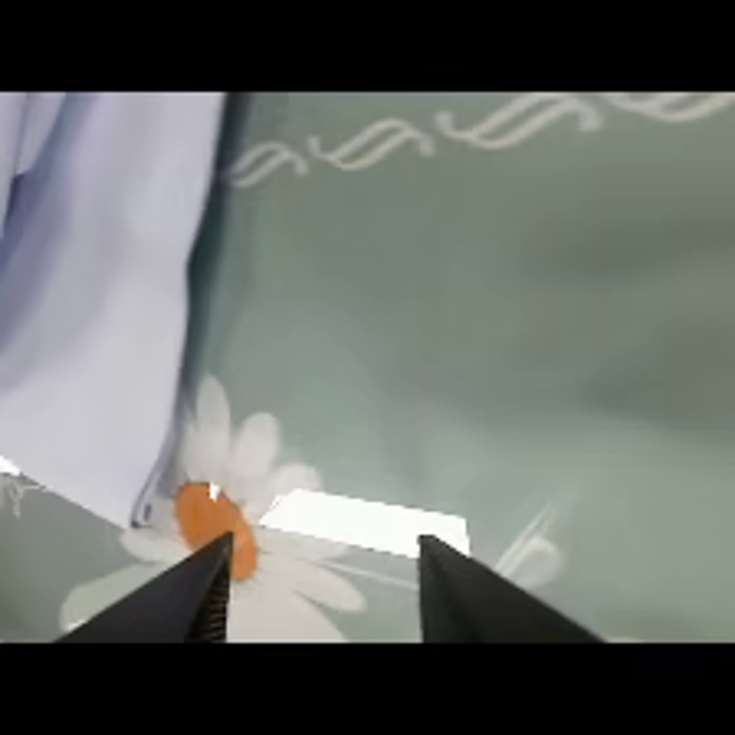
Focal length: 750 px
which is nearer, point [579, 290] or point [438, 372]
point [579, 290]

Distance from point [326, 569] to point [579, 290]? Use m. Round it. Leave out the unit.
0.13

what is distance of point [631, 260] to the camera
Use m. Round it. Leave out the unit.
0.15

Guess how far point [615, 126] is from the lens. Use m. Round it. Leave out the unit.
0.14

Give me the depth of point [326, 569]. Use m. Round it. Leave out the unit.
0.25

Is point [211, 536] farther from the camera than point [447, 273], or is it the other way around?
point [211, 536]

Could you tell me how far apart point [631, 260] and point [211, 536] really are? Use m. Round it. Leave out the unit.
0.18

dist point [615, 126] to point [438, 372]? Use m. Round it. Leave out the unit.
0.07

